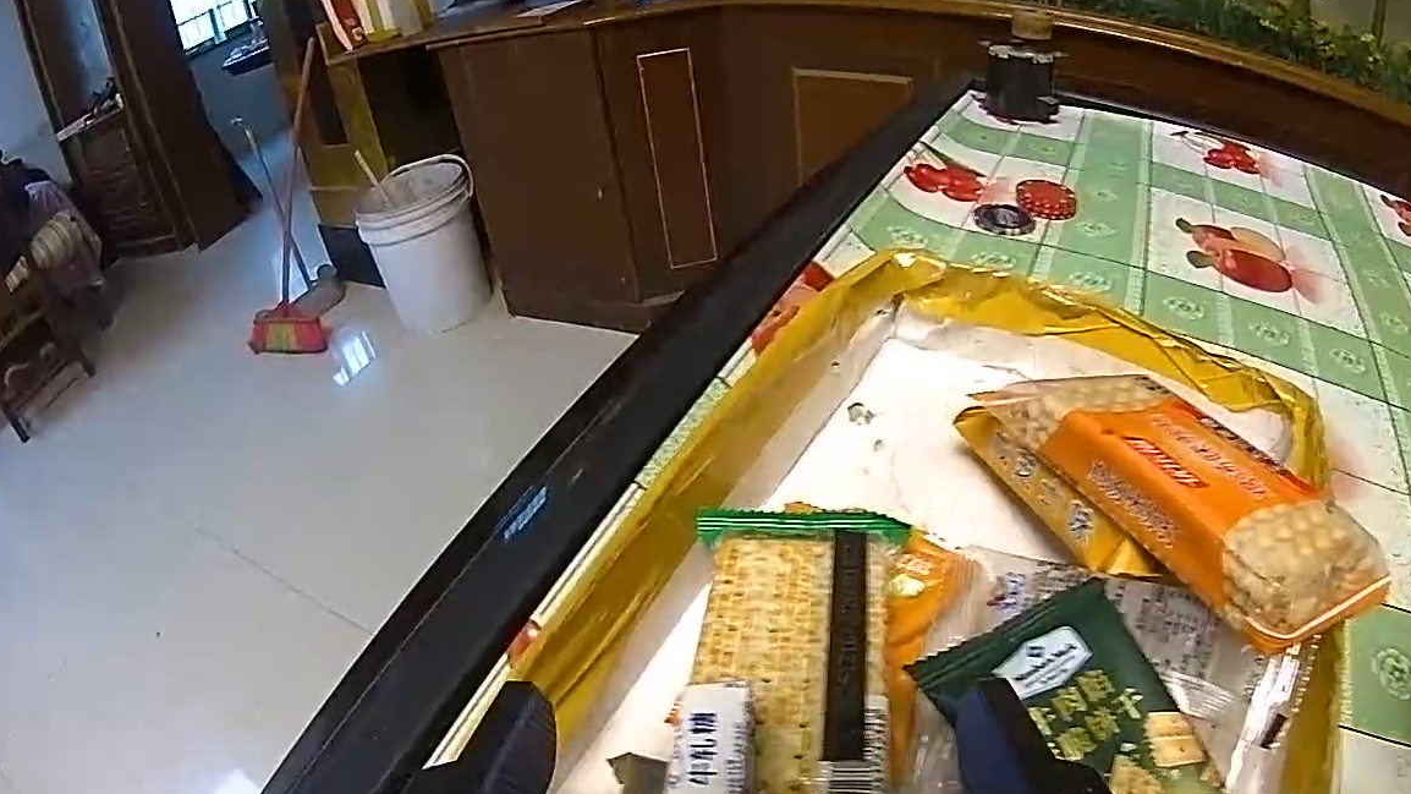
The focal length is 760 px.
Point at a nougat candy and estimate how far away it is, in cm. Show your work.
Pixel: (712, 771)
Opposite edges: (665, 776), (755, 776)
Size in the image = 755 - 665 = 90 px
Real size ≈ 1.6 cm
Depth = focal length × real size / size in the image = 760 × 1.6 / 90 = 13.5 cm
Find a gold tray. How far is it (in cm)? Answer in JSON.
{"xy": [1036, 297], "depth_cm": 27.1}
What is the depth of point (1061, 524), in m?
0.207
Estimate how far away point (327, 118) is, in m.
1.653
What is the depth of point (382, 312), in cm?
190.4
